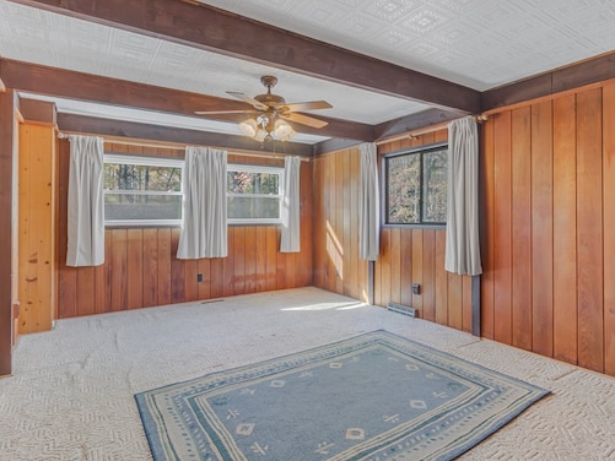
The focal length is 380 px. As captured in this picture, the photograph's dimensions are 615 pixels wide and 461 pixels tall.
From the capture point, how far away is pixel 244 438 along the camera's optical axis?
6.83 feet

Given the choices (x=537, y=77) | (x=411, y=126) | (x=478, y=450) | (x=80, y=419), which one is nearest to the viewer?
(x=478, y=450)

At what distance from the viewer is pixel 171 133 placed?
500 centimetres

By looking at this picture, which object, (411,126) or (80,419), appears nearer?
(80,419)

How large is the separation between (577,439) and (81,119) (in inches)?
212

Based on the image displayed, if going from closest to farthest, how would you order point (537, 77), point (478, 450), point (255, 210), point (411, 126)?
point (478, 450) < point (537, 77) < point (411, 126) < point (255, 210)

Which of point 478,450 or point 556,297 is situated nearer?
point 478,450

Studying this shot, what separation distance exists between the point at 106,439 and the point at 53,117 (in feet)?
10.9

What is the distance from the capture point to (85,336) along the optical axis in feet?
12.7

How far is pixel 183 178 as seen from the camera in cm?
523

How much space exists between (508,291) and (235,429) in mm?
2634

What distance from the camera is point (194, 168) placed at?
521 centimetres

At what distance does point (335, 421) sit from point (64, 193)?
411 centimetres

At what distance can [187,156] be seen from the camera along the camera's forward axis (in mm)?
5163

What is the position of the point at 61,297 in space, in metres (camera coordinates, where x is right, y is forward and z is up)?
(-2.84, 4.58, -0.77)

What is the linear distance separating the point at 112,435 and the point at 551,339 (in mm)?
3240

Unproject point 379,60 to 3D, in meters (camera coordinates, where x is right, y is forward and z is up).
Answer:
(0.55, 2.80, 1.27)

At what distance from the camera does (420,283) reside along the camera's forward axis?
4376 millimetres

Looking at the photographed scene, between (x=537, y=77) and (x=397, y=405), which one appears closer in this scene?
(x=397, y=405)

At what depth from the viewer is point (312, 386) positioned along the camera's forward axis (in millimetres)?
2667

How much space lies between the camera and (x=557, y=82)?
115 inches

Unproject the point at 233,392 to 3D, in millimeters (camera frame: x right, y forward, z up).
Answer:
(-487, 2599, -1083)

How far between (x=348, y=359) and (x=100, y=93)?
3.02 metres
